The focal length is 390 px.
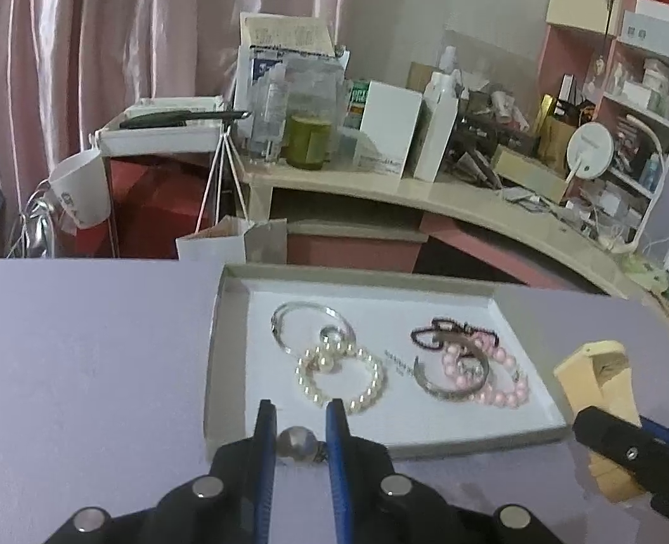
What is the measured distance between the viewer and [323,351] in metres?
0.304

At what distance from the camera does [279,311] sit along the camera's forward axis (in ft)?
1.135

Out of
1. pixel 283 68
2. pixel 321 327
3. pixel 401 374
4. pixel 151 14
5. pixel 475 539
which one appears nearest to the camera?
pixel 475 539

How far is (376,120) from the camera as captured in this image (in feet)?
2.429

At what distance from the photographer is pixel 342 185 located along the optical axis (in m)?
0.697

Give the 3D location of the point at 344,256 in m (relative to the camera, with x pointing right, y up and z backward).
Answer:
(0.021, 0.033, -0.798)

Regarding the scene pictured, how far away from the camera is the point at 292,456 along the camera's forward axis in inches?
4.47

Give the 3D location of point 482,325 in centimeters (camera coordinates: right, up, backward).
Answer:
(15.8, -5.4, -39.0)

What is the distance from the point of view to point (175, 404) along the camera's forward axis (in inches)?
9.56

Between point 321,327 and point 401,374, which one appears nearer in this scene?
point 401,374

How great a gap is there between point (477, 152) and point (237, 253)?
70.0cm

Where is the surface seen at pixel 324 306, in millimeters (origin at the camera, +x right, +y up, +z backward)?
(-9, -32, -366)

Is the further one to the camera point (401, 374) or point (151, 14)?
point (151, 14)

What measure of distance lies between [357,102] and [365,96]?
0.021m

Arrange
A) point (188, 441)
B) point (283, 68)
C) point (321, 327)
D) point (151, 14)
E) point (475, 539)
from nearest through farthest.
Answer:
point (475, 539)
point (188, 441)
point (321, 327)
point (283, 68)
point (151, 14)

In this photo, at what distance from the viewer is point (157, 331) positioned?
298 mm

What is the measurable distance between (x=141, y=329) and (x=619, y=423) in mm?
336

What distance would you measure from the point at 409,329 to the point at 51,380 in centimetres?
31.5

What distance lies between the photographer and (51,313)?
0.932 ft

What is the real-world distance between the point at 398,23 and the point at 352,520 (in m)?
1.131

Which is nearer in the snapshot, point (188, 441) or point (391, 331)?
point (188, 441)

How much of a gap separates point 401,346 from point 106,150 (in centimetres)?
52.3

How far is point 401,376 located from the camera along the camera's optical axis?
1.013 ft
